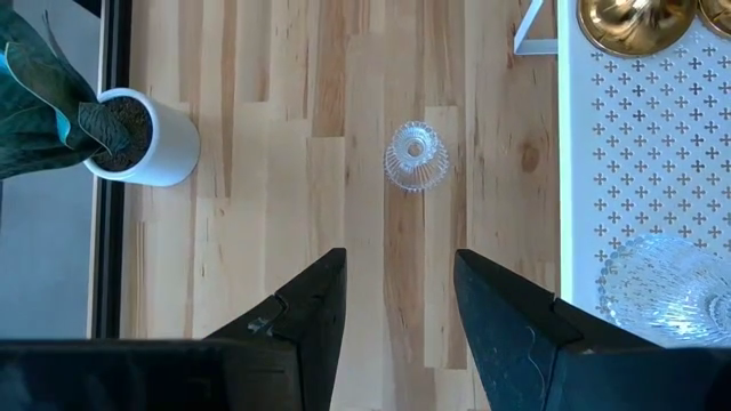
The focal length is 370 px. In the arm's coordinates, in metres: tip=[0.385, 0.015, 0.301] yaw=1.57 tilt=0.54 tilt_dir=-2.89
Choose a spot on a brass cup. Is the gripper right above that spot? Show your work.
Brass cup: at (633, 27)
Spot straight below the gripper: (419, 272)
Offset right in the picture ≈ 0.137 m
Offset up in the picture ≈ 0.146 m
Picture right, in the arm's axes = (cos(yaw), sin(yaw)) = (cos(1.57), sin(1.57)) = (0.001, 1.000)
Picture up, in the arm's axes = (-sin(yaw), cos(yaw)) = (-1.000, 0.001)
Move = offset right × picture right + offset up × picture up = 0.137 × (0.001, 1.000) + 0.146 × (-1.000, 0.001) = (-0.146, 0.137) m
New position = tip + move = (0.385, 0.015) + (-0.146, 0.137) = (0.239, 0.152) m
Length of the move = √((-0.146)² + 0.137²) = 0.200 m
Lined up (within 0.02 m)? 0.200 ≥ 0.02, so no
